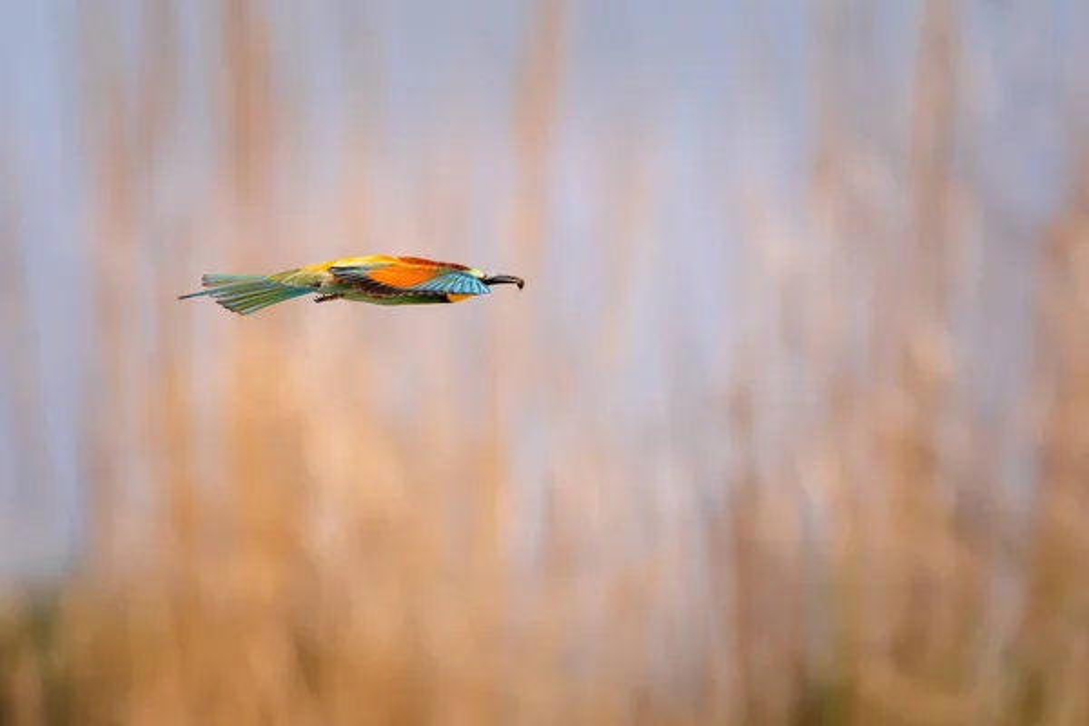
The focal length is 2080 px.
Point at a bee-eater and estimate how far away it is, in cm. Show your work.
Location: (356, 284)
Endpoints: (178, 298), (523, 280)
Apparent size = √((523 − 178)² + (298 − 280)²) = 345 px
True size ≈ 27.0 cm
Distance = focal length × true size / apparent size = 2080 × 27.0 / 345 = 162.8 cm
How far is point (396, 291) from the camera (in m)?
1.585
